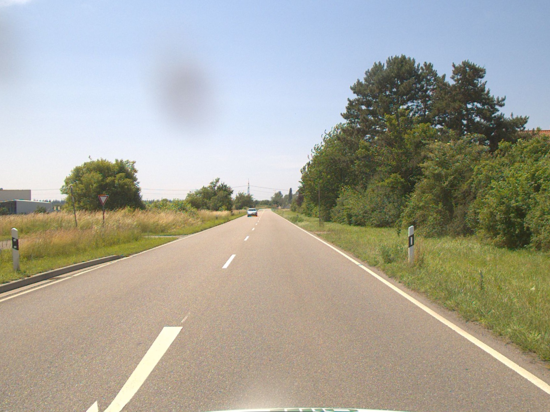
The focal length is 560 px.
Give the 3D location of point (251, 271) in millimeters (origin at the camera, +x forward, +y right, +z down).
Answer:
(13081, -546, 1477)

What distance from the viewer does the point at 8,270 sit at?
13385mm

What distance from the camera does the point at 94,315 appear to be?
8.03 m

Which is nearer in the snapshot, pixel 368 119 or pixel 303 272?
pixel 303 272

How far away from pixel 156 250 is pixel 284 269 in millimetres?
9074

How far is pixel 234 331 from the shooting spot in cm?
697

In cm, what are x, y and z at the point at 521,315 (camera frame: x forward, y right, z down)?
(718, 321, 136)

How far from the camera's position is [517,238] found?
17.8 metres

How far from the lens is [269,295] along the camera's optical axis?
9.64m

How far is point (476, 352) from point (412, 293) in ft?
13.1

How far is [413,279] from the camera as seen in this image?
10938mm

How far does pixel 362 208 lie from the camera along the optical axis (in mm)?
41936

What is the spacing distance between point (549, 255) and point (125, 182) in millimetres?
38204

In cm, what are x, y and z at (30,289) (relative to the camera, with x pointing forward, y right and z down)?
(1121, -490, 159)

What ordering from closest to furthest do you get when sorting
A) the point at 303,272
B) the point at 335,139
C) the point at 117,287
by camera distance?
1. the point at 117,287
2. the point at 303,272
3. the point at 335,139

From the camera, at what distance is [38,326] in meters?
7.44

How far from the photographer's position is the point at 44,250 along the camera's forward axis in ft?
58.0

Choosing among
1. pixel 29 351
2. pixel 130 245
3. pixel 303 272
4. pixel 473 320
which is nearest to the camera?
pixel 29 351

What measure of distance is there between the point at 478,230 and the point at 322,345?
16986mm

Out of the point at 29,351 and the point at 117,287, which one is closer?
the point at 29,351

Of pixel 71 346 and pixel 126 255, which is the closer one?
pixel 71 346

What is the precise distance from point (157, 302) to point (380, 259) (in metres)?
7.40

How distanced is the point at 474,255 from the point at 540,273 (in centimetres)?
435
